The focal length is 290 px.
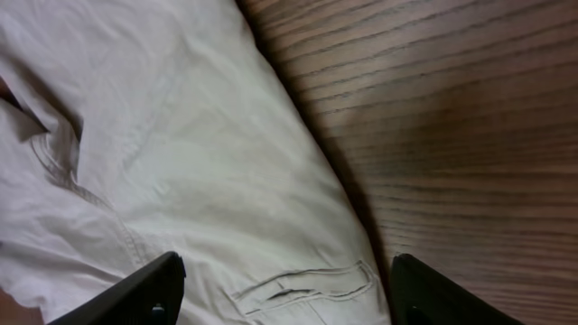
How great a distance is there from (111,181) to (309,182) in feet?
0.708

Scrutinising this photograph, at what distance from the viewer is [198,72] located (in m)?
0.229

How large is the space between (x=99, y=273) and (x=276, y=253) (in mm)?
258

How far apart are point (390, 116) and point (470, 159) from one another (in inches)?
2.07

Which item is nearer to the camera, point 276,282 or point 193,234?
point 276,282

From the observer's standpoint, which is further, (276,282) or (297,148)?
(276,282)

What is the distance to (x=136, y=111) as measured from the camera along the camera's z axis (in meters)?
0.268

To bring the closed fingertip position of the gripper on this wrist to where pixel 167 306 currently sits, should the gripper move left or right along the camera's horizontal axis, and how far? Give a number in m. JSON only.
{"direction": "left", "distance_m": 0.035}

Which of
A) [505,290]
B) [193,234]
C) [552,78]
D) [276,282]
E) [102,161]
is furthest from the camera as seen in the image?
[102,161]

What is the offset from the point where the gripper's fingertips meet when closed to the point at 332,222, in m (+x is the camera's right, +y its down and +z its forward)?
(0.034, 0.010, 0.122)

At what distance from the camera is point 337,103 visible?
0.194 m

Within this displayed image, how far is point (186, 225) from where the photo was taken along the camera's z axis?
276 millimetres

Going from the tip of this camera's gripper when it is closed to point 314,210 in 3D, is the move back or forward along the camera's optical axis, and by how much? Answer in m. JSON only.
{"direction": "forward", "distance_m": 0.126}

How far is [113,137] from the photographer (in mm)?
287

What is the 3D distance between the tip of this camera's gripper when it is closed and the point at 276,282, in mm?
163

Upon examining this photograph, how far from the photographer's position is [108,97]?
277mm

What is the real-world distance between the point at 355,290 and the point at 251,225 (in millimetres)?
96

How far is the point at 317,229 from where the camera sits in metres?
0.224

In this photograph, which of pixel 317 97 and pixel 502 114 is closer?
pixel 502 114

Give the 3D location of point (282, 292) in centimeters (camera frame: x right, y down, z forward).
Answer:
(-0.3, 11.0, 24.4)

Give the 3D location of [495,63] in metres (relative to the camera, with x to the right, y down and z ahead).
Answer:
(0.111, -0.052, 0.154)

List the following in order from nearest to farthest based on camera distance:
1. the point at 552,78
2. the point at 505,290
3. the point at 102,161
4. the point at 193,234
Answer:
the point at 552,78
the point at 505,290
the point at 193,234
the point at 102,161

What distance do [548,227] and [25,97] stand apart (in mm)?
481

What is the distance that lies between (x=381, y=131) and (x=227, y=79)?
11.9 centimetres

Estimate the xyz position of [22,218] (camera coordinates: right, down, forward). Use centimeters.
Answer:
(-36.4, 7.9, 40.0)

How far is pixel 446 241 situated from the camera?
0.635ft

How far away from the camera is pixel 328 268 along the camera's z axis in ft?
0.738
